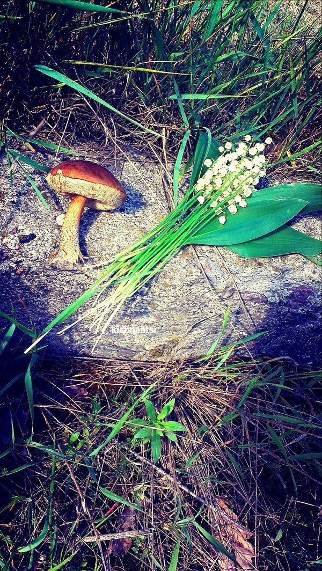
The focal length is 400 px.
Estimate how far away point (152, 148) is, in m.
0.395
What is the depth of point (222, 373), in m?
0.365
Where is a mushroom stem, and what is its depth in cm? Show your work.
Location: (71, 234)
Endpoints: (65, 265), (78, 194)
Span in pixels = sqrt((78 - 65)^2 + (265 - 194)^2) = 72 px
Real span: about 5.8 cm
Depth = focal length * real span / span in pixels = 400 * 5.8 / 72 = 32.2 cm
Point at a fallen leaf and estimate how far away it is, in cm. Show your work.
Location: (123, 527)
Endpoints: (116, 554), (130, 507)
Span in pixels = sqrt((130 - 116)^2 + (554 - 507)^2) = 49 px
Real span: about 3.6 cm
Depth = focal length * real span / span in pixels = 400 * 3.6 / 49 = 29.4 cm
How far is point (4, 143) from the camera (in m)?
0.343
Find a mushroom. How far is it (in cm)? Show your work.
Location: (82, 196)
Endpoints: (63, 268), (92, 162)
Span in pixels = sqrt((92 - 63)^2 + (268 - 162)^2) = 110 px
Real span: about 8.3 cm
Depth = focal length * real span / span in pixels = 400 * 8.3 / 110 = 30.2 cm
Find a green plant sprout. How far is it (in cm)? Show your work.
Location: (156, 427)
Endpoints: (153, 461), (172, 399)
Span in pixels = sqrt((172 - 153)^2 + (461 - 399)^2) = 65 px
Real span: about 5.2 cm
Depth = focal length * real span / span in pixels = 400 * 5.2 / 65 = 32.0 cm
